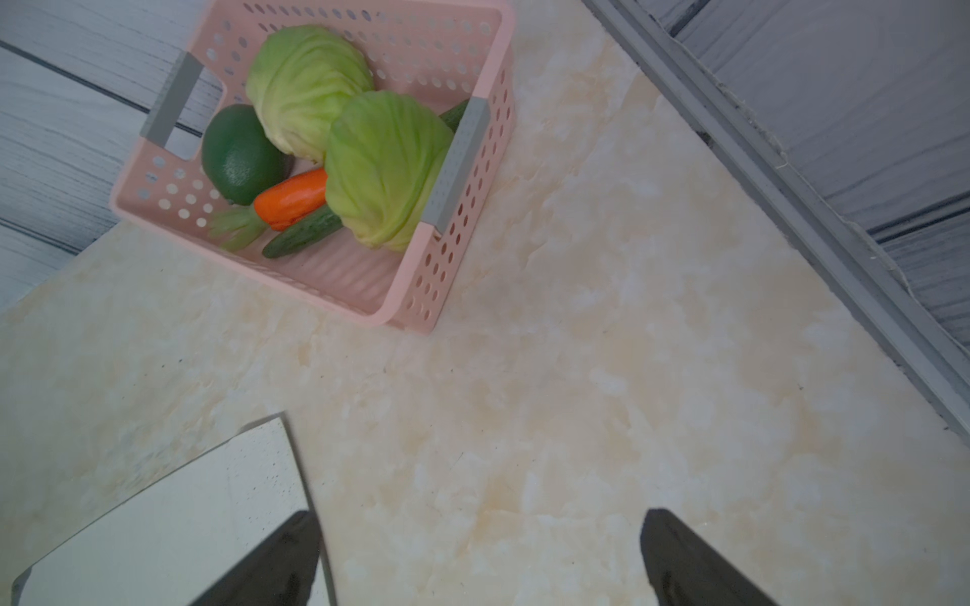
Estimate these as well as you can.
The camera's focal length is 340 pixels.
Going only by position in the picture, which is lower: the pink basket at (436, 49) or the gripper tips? the gripper tips
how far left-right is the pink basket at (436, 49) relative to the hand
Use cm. 3.7 centimetres to the left
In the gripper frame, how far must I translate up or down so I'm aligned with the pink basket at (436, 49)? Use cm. 14.1 centimetres up
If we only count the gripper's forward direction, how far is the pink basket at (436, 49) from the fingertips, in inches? 10.1 inches
